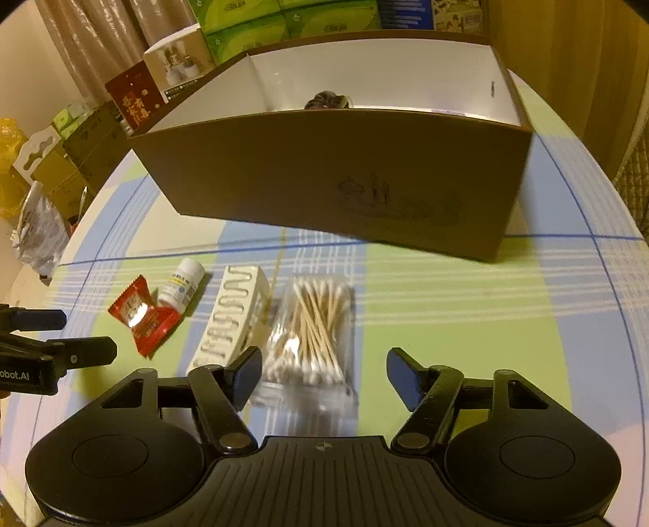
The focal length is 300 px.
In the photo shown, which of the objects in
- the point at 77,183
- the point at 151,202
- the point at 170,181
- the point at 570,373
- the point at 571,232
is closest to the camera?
the point at 570,373

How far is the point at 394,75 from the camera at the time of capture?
31.0 cm

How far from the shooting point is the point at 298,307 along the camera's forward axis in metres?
0.196

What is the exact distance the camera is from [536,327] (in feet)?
0.558

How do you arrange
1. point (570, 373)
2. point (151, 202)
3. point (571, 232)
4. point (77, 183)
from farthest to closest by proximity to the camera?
1. point (77, 183)
2. point (151, 202)
3. point (571, 232)
4. point (570, 373)

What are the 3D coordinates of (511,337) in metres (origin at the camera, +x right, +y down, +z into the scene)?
(0.128, 0.039, 0.172)

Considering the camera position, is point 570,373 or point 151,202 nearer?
point 570,373

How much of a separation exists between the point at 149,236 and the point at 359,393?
0.296 m

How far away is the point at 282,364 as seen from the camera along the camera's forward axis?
0.182 metres

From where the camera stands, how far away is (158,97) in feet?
1.399

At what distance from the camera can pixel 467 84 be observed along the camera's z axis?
27.9cm

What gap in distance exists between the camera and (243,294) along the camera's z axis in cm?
18.9

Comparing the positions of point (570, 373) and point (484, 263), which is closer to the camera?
point (570, 373)

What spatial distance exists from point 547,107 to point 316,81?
0.356 meters

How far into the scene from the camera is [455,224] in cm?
18.9

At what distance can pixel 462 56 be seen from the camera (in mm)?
250

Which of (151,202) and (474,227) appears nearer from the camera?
(474,227)

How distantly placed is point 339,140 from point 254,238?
137 mm

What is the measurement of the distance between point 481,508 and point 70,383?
0.373 meters

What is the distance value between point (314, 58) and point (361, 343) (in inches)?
14.21

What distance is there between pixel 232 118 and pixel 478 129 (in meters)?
0.152

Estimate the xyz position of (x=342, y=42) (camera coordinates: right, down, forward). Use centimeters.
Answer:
(2.7, -29.6, 29.1)

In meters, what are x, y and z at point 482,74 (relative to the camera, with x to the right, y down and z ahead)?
(0.192, -0.244, 0.258)
